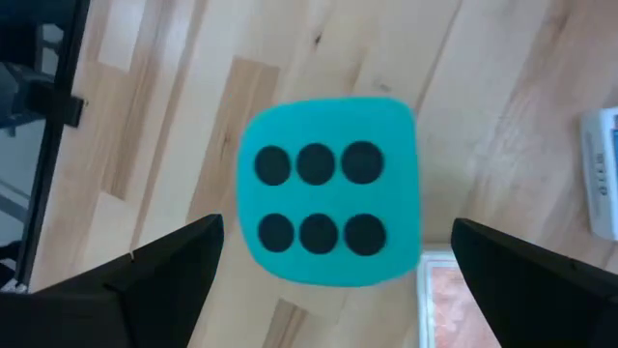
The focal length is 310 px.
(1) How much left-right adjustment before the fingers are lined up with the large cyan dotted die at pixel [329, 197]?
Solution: left by 0.3 cm
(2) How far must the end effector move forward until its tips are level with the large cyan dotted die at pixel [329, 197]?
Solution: 1.3 cm
